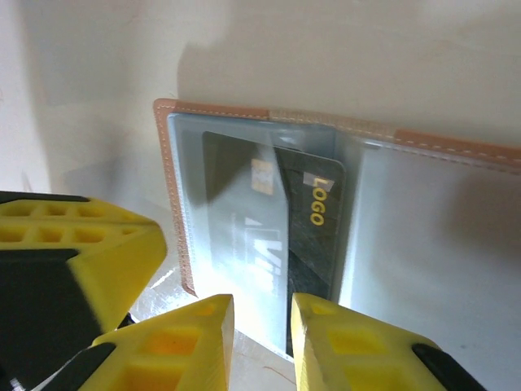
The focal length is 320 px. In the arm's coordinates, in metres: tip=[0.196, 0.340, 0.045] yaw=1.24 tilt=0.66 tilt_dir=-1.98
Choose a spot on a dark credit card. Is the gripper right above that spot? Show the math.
Dark credit card: at (313, 232)
Going straight down, the gripper lands at: (306, 269)
Error right in the image ≈ 0.001 m
Error up in the image ≈ 0.016 m
Image right, in the arm's axes = (cos(yaw), sin(yaw)) = (cos(1.24), sin(1.24)) = (0.325, 0.946)
Image up, in the arm's axes = (-sin(yaw), cos(yaw)) = (-0.946, 0.325)
Move = error right × image right + error up × image up = 0.001 × (0.325, 0.946) + 0.016 × (-0.946, 0.325) = (-0.015, 0.006) m
Target = tip + move = (0.196, 0.340) + (-0.015, 0.006) = (0.181, 0.346) m
Distance to move = √((-0.015)² + 0.006²) = 0.016 m
Lined up (within 0.02 m)? 0.016 < 0.02, so yes
